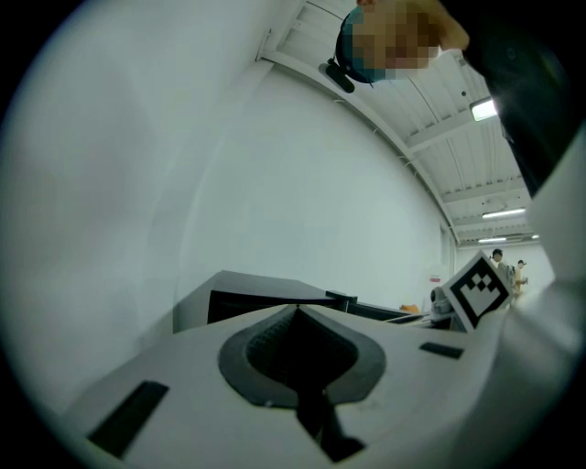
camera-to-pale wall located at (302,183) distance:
30.6 inches.
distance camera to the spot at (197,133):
20.1 inches.
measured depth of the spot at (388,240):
44.5 inches.
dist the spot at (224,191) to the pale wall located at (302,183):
16.9 inches.
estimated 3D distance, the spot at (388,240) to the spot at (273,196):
43.6 inches.
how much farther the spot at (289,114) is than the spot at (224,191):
9.3 inches.
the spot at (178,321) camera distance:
15.6 inches.
